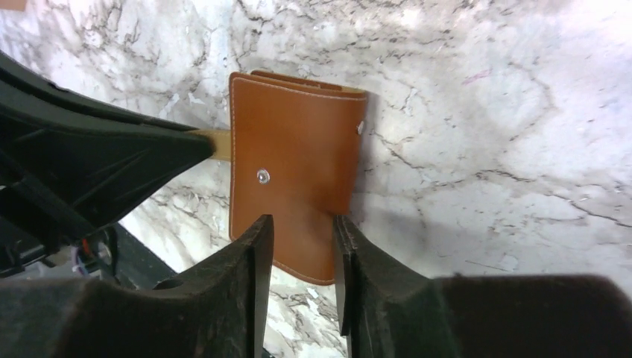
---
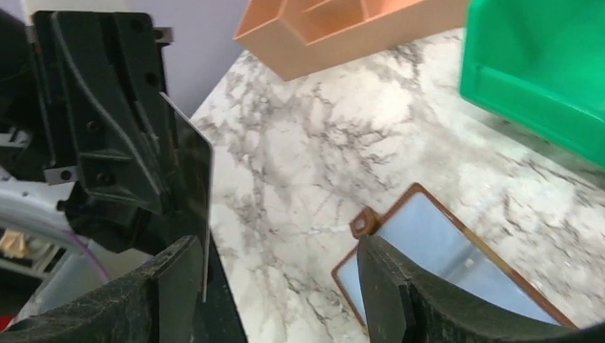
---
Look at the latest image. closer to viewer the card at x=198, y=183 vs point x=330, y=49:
card at x=198, y=183
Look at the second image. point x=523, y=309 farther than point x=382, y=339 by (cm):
11.9
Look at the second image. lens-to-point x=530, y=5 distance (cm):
27.7
